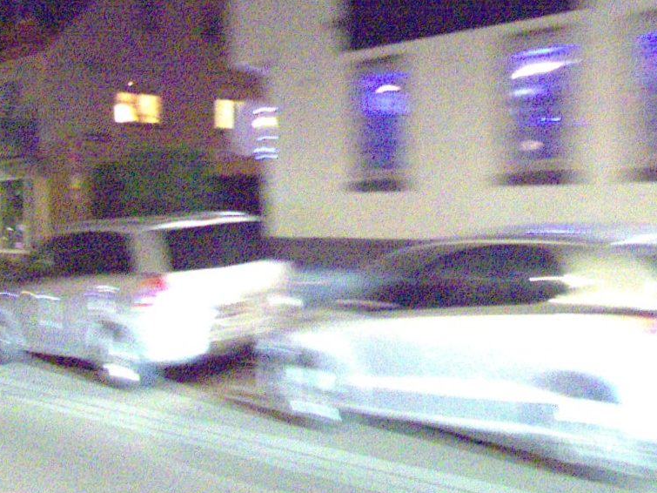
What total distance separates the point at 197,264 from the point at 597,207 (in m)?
4.58

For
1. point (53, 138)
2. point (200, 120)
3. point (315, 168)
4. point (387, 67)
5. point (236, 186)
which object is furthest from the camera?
point (200, 120)

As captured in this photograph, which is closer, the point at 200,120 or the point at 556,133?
the point at 556,133

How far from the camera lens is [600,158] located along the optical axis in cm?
962

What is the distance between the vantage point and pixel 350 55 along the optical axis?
12.6m

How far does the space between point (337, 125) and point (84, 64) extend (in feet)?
57.2

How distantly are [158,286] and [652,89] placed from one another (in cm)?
558

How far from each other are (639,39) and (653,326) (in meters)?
5.61

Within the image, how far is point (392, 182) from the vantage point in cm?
1205

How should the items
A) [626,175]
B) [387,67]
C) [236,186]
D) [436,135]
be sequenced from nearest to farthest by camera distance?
[626,175], [436,135], [387,67], [236,186]

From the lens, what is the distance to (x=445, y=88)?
36.9 feet

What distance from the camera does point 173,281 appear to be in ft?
27.0

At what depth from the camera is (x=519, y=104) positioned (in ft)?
34.4

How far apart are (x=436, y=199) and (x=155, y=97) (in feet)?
66.4

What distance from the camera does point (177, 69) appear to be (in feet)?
99.3

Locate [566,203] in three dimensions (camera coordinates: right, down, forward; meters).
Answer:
(2.81, -0.49, 9.97)

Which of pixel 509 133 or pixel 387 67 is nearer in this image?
pixel 509 133

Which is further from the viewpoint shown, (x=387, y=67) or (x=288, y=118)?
(x=288, y=118)

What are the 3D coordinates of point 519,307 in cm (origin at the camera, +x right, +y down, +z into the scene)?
(116, 36, 519)

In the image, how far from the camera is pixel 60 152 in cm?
2757

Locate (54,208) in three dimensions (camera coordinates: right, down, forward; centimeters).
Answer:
(-819, -112, 2750)

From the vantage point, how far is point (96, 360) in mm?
8958

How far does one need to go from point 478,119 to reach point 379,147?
6.24ft
